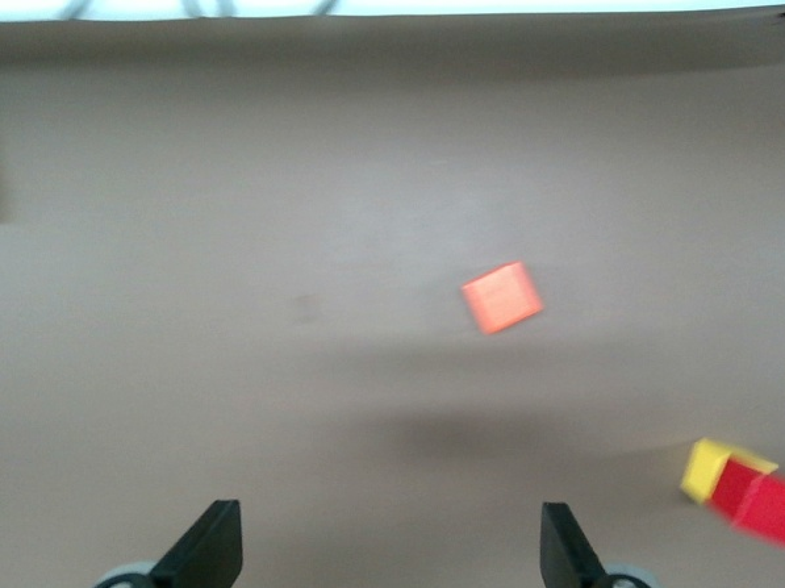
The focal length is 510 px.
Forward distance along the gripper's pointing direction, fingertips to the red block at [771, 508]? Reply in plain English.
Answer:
241 millimeters ahead.
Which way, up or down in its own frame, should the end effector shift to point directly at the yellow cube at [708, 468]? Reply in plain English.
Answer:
Move the gripper down.
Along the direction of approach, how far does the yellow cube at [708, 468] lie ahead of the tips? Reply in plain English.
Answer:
Still 306 millimeters.
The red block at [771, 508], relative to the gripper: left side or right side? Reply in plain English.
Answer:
I'm going with right.
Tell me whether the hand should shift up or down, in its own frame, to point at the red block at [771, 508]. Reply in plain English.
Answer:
Move down.
